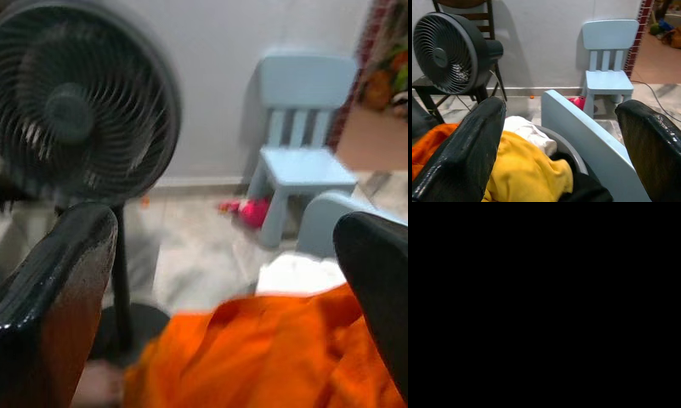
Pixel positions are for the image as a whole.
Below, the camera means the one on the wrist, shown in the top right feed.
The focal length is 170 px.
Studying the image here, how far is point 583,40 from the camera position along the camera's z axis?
1258mm

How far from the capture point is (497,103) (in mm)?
90

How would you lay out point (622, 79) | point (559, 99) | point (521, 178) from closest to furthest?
point (521, 178) < point (559, 99) < point (622, 79)

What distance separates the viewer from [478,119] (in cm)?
7.1

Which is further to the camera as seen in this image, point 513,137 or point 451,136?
point 513,137

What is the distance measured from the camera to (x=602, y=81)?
3.926ft

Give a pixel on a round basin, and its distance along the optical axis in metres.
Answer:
(567, 148), 0.407 metres

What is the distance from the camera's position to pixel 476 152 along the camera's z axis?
6.3cm

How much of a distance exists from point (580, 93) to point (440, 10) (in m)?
1.195

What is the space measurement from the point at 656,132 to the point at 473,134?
71 millimetres

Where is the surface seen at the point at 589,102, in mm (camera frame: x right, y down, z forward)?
(303, 25, 1185)

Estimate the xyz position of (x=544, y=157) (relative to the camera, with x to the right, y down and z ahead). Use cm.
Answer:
(-0.1, 10.4, 30.3)

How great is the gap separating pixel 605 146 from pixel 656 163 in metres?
0.287

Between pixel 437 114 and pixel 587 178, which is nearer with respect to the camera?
pixel 587 178

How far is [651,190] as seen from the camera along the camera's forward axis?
74mm

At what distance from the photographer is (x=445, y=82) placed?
0.604 metres

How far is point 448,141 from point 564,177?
0.256 meters

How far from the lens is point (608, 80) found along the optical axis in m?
1.191
